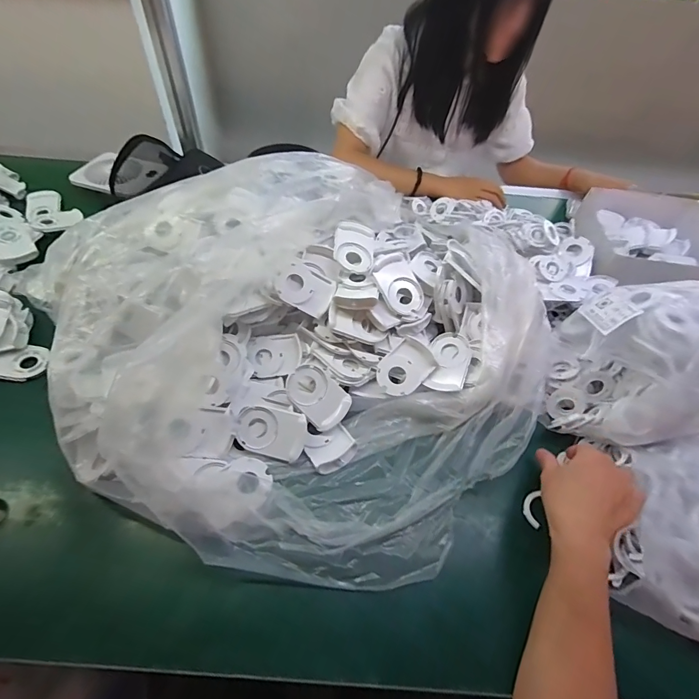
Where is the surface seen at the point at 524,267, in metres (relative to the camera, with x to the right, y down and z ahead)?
(0.246, -0.116, 0.536)

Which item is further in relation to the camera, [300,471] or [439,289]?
[439,289]

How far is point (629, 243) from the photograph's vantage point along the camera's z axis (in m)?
0.68

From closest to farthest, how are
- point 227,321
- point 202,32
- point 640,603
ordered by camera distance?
point 640,603 < point 227,321 < point 202,32

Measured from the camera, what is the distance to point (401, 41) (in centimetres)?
82.5

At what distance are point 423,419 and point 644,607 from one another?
27.5 cm

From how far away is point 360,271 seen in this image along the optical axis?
1.735ft

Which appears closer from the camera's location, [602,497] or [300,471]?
[602,497]

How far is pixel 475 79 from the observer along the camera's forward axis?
81.9 centimetres

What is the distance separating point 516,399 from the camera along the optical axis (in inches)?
19.09

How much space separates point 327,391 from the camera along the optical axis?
485 millimetres

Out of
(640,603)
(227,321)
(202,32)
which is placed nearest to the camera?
(640,603)

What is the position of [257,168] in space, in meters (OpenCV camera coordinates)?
(-0.148, -0.290, 0.613)

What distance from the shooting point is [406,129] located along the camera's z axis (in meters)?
0.95

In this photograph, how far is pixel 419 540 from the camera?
404mm

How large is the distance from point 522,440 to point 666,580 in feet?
0.59

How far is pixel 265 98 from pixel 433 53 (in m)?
1.06

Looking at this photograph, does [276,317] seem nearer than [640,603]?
No

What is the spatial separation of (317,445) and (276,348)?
149 millimetres

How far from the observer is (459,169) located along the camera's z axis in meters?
1.07

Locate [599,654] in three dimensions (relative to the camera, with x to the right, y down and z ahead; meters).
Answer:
(0.206, 0.251, 0.314)

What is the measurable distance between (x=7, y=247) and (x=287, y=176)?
19.27 inches

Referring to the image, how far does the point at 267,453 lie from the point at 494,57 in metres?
0.89
